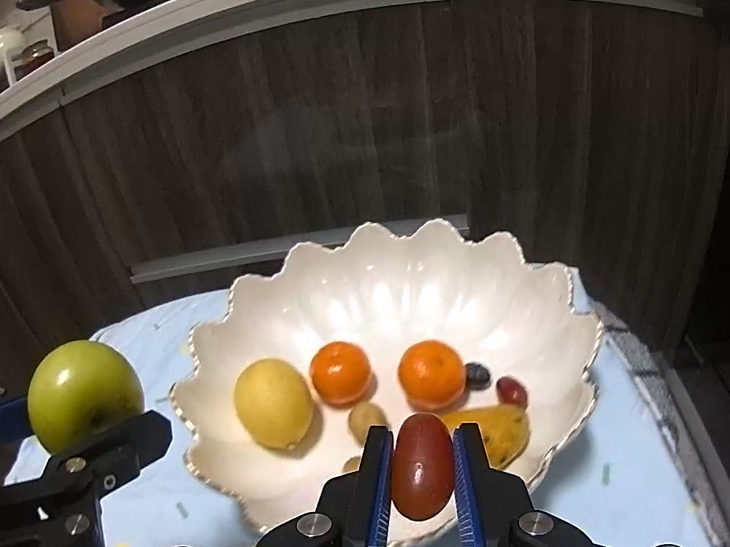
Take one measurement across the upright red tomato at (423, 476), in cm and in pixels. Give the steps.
Physical size ≈ 2.9 cm
Edge pixels: (423, 413), (423, 521)
Apparent size = 521 - 413 = 108 px
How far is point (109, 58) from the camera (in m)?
0.432
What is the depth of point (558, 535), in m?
0.072
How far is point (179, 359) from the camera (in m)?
0.386
